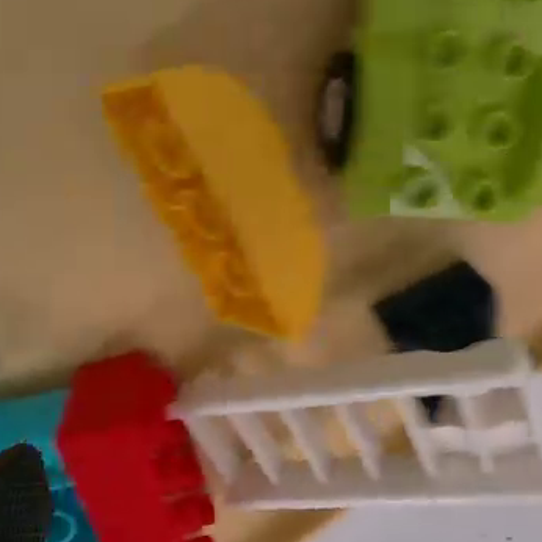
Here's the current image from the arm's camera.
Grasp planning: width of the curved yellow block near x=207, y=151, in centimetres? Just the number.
3.2
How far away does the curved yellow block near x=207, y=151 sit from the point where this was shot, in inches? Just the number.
5.3
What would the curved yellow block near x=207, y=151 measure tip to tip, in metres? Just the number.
0.068
